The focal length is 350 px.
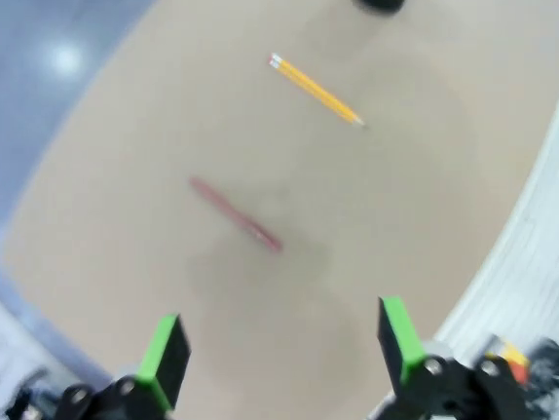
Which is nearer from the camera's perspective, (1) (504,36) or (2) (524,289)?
(1) (504,36)

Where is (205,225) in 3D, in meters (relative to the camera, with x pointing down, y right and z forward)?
(0.019, -0.092, 0.435)

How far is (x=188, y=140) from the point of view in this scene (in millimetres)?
437

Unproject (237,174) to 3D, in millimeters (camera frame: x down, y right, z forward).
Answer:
(-44, -52, 436)

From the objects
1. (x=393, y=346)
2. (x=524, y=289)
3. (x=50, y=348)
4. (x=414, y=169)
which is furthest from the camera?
(x=50, y=348)

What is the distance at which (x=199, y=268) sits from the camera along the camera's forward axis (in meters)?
0.435

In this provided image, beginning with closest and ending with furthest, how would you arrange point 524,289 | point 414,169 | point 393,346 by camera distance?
1. point 393,346
2. point 414,169
3. point 524,289

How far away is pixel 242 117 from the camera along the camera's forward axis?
0.437 meters

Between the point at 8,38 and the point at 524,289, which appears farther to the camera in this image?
the point at 8,38

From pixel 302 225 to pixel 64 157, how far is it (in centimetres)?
34.8

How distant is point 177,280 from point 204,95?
0.240 metres

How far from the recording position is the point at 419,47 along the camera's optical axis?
43.6cm

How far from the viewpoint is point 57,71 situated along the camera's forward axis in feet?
4.599

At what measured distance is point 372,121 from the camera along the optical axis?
435 millimetres

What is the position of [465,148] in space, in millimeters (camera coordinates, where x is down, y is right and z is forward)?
(-84, 253, 433)

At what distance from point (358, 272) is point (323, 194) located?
108 millimetres

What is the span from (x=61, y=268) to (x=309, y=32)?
479mm

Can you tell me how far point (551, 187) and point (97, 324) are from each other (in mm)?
843

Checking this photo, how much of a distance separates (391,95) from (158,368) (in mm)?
431

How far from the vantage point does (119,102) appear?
0.438 meters

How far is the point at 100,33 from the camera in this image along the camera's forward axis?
55.10 inches

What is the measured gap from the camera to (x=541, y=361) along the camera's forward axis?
54.6 centimetres

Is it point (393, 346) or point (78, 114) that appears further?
point (78, 114)
